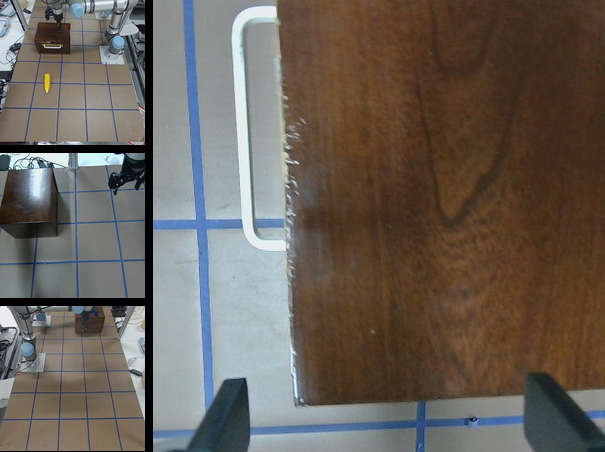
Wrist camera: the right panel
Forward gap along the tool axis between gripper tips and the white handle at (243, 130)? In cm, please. roughly 31.8 cm
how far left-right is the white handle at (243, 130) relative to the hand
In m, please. left by 0.122 m
